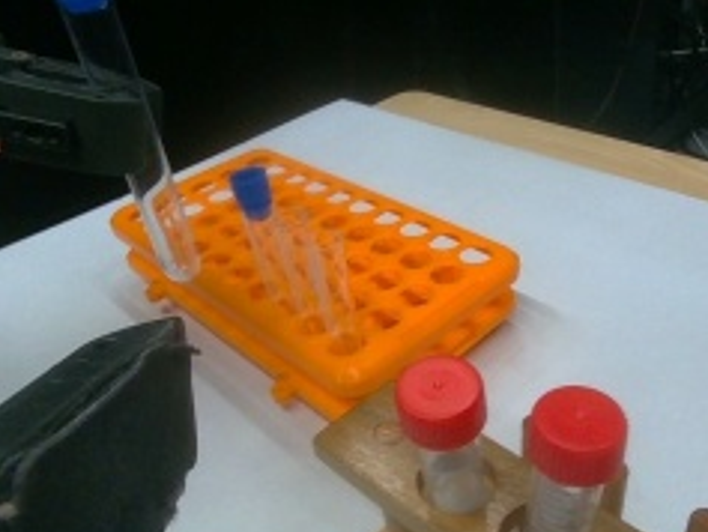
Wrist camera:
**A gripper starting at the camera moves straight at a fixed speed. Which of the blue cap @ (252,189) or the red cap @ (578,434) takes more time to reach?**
the blue cap

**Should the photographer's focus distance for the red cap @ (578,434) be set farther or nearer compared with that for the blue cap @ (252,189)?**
nearer

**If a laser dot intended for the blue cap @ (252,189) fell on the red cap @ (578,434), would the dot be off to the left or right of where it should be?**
right

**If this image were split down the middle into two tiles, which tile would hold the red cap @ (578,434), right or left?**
right

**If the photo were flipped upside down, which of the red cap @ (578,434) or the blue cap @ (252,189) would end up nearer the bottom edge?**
the blue cap

